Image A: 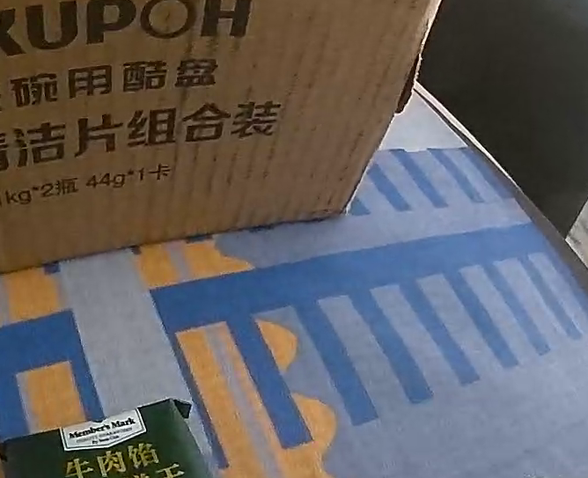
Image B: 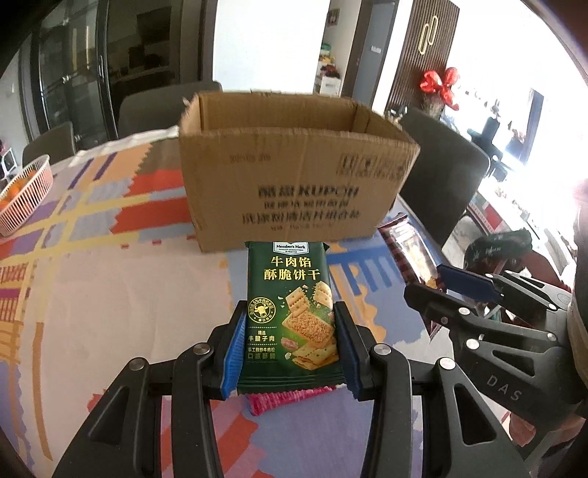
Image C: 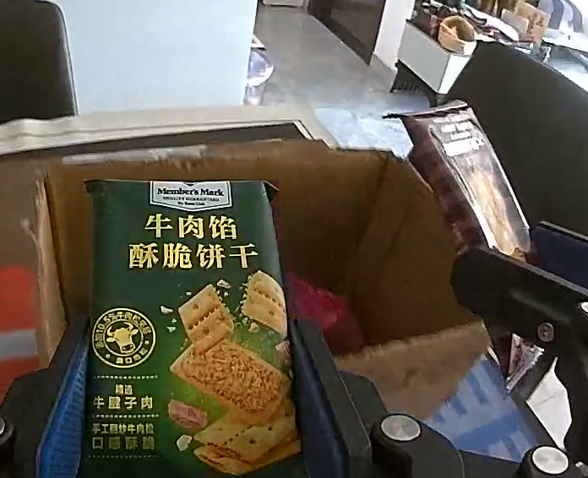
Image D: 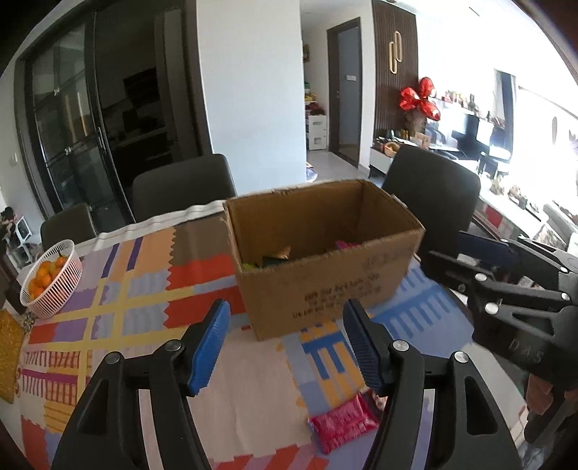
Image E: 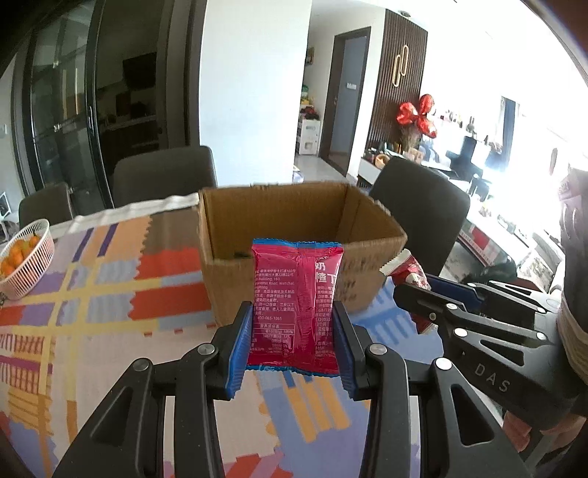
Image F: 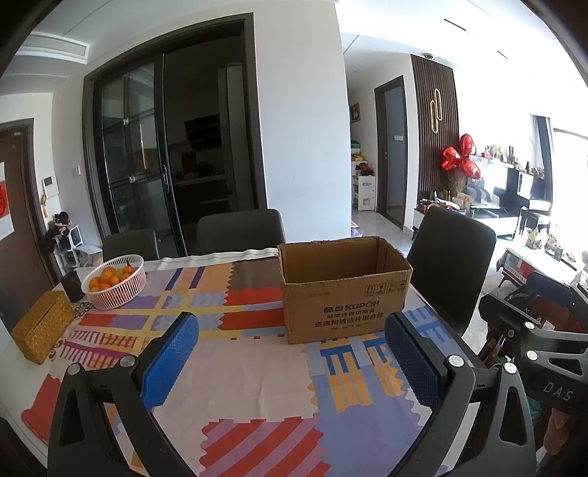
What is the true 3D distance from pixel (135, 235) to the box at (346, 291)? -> 92.8 cm
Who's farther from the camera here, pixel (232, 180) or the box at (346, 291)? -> pixel (232, 180)
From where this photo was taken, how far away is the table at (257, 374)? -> 35.3 cm
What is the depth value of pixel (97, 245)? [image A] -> 16.8 cm
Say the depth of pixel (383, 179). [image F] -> 339.2 cm
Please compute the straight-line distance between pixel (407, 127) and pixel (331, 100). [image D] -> 135.8 cm
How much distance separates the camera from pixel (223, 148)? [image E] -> 120.9 cm
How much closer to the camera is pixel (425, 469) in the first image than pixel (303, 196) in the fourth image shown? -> 17.9 cm
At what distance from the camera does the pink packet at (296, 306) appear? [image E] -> 11.6 cm
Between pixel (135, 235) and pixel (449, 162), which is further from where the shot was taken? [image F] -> pixel (449, 162)
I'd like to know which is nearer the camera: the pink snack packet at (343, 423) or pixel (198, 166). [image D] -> the pink snack packet at (343, 423)
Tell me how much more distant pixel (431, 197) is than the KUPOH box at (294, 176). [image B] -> 41.3 cm
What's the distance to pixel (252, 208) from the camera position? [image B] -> 21.4 cm
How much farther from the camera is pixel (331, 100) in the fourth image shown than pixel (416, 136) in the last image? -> 78.3 cm
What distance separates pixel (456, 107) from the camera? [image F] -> 180.1 cm
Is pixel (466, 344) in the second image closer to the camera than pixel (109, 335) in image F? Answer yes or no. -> yes
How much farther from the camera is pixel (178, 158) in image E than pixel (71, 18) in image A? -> 52.3 cm
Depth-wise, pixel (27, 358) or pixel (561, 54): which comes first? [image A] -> pixel (27, 358)
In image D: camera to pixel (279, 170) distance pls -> 142.1 cm
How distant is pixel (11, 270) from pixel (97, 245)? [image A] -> 2.9 cm
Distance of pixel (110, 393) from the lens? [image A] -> 14.1 cm
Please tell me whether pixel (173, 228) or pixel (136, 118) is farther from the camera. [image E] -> pixel (136, 118)
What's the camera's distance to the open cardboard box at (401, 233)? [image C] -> 35.4 cm
